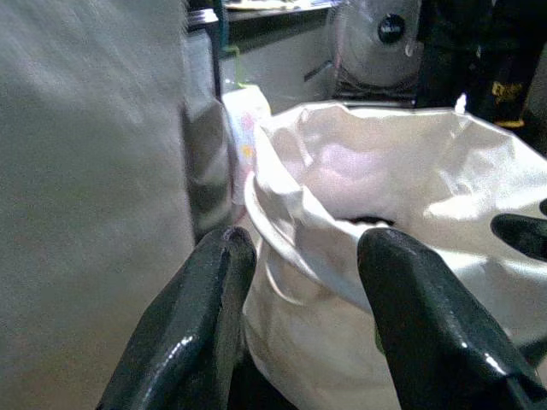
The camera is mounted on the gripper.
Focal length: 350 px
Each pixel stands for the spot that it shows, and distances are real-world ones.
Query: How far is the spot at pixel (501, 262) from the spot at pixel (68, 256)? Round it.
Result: 0.31 m
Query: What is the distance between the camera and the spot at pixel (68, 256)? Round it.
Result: 0.16 m
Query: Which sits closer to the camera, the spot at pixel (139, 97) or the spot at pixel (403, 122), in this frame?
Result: the spot at pixel (139, 97)
